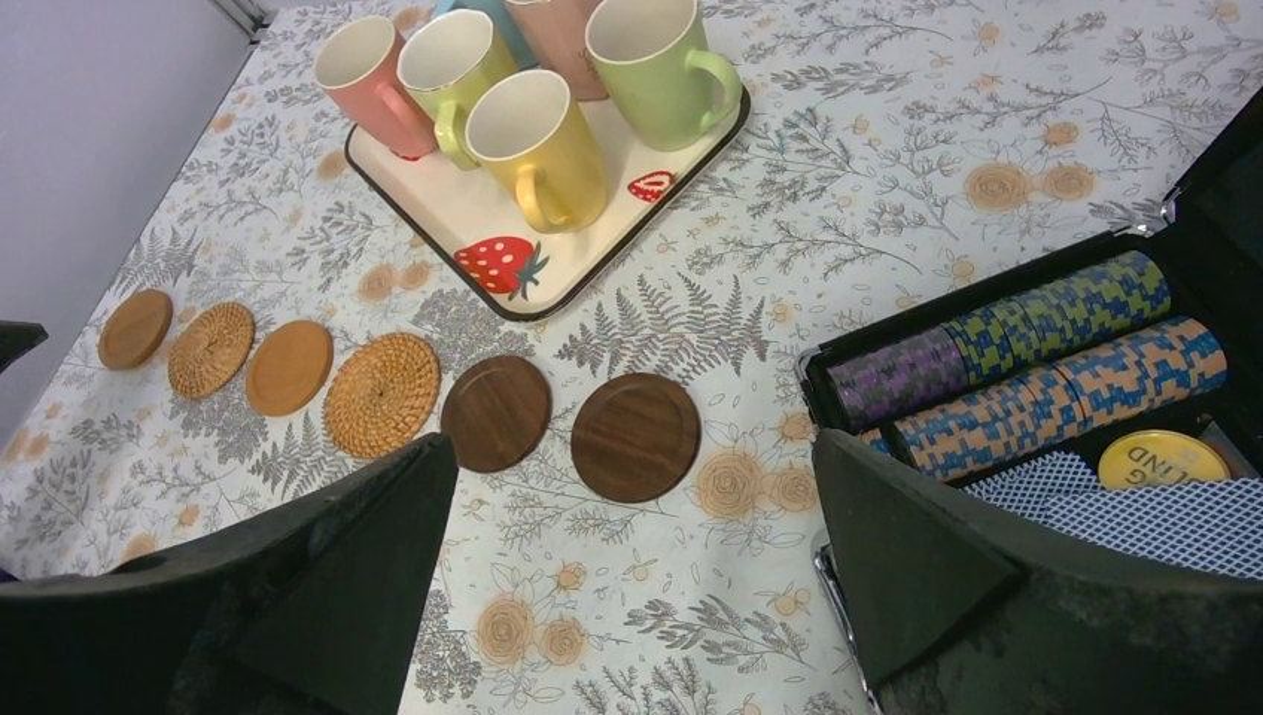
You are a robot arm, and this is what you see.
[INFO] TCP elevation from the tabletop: 10 in
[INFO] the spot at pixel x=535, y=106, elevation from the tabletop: 4 in
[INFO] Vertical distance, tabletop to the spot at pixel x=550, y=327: 0 in
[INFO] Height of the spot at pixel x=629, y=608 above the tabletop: 0 in
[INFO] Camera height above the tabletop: 16 in
